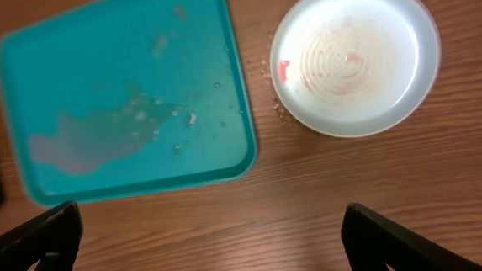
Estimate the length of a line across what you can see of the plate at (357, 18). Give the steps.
Physical size ≈ 19.5 cm
Opposite edges: (270, 57), (439, 57)
Size in the image = 439 - 270 = 169 px
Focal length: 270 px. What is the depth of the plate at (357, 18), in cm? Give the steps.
Depth = focal length × physical size / size in the image = 270 × 19.5 / 169 = 31.2 cm
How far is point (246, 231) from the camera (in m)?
0.407
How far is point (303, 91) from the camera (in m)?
0.366
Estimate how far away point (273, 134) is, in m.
0.388
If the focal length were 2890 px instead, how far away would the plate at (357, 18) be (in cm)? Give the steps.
Depth = focal length × physical size / size in the image = 2890 × 19.5 / 169 = 333.5 cm
